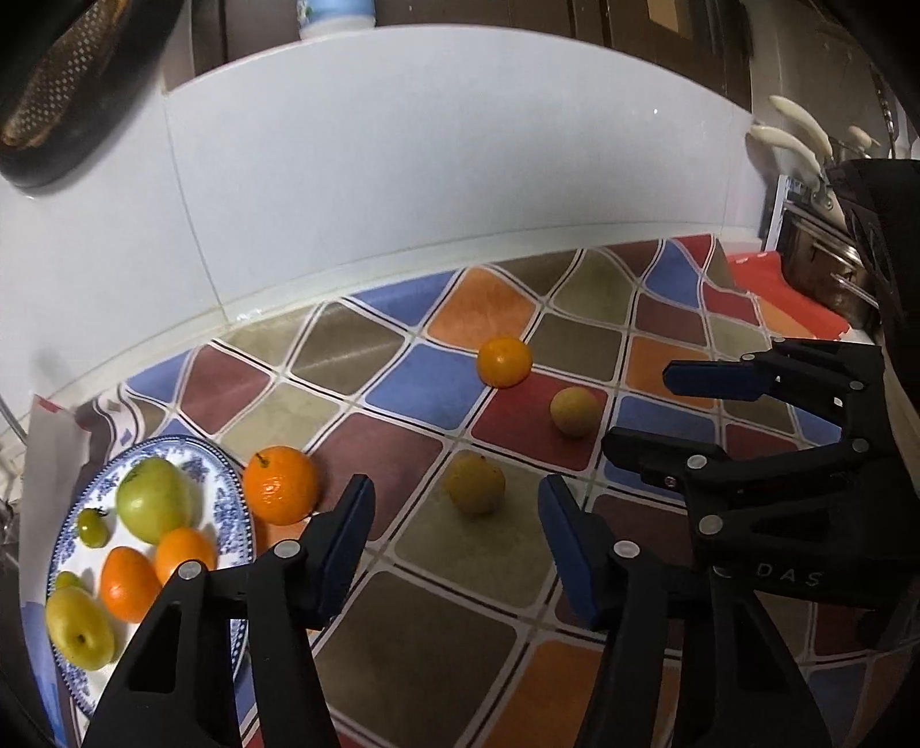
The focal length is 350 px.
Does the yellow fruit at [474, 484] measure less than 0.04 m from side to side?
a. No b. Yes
b
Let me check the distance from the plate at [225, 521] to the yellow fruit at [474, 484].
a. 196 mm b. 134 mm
b
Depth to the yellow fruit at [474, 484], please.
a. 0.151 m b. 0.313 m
a
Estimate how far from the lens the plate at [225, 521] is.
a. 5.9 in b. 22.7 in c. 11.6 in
a
